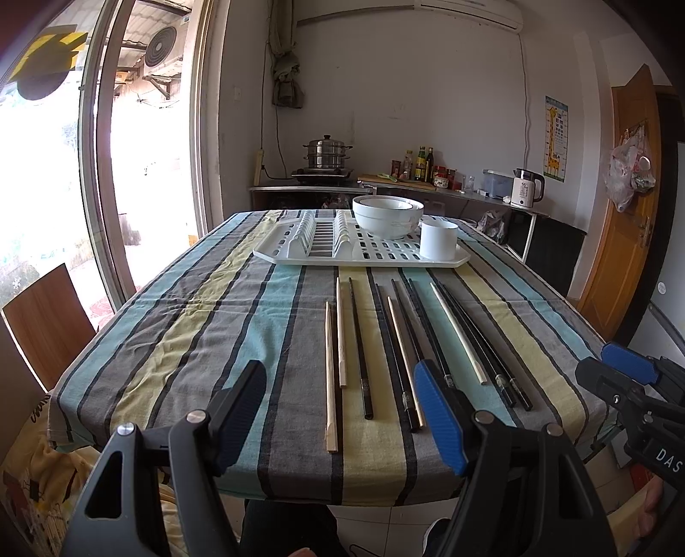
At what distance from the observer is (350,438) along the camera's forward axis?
170 mm

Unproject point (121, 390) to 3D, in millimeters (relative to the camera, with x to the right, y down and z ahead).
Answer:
(-207, 91, 175)

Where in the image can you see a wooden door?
(620, 223)

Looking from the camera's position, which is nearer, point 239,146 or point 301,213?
point 301,213

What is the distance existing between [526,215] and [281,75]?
6.347ft

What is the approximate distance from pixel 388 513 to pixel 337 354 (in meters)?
0.725

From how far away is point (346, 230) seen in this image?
521 mm

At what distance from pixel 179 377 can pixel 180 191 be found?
138.4 cm

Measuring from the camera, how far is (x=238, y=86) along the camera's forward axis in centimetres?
102.7

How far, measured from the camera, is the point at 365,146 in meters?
1.630

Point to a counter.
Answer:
(428, 184)

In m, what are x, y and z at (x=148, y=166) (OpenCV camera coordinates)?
(-1.907, -1.285, 1.905)

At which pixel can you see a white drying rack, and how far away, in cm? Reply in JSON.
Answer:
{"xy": [364, 253], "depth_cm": 46.9}

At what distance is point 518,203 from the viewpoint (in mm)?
1209

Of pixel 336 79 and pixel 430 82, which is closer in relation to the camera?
pixel 430 82

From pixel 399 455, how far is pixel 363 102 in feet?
6.444

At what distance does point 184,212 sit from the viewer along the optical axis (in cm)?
125.4

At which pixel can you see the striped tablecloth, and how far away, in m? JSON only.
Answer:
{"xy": [192, 325], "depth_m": 0.275}

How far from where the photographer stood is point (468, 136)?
1431 mm

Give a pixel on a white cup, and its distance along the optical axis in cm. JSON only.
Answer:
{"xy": [439, 240], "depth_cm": 41.9}

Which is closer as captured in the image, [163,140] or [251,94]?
[251,94]

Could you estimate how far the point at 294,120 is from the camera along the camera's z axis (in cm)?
159.4
